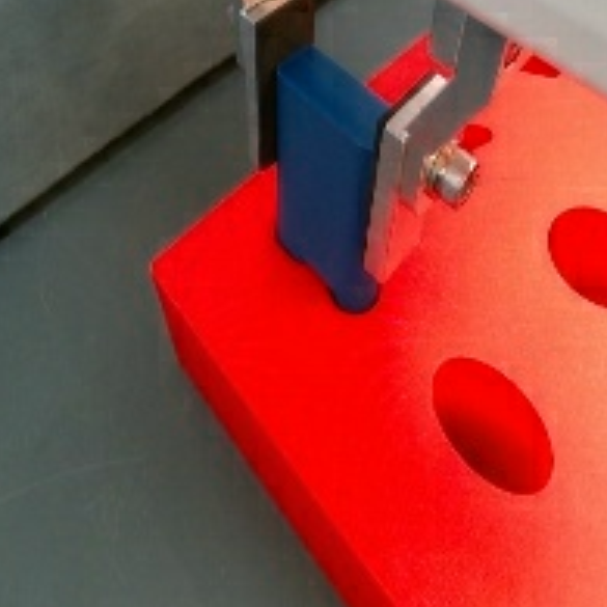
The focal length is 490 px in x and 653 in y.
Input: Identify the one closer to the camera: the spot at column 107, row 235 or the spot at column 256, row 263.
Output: spot at column 256, row 263
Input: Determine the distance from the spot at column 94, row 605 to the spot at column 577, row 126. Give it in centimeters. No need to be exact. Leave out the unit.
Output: 23
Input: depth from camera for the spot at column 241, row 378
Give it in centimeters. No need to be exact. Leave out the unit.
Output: 15
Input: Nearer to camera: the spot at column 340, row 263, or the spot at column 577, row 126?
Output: spot at column 340, row 263
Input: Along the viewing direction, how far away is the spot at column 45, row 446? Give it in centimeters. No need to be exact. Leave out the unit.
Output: 20
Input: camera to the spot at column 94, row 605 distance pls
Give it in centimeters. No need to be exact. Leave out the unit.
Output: 17
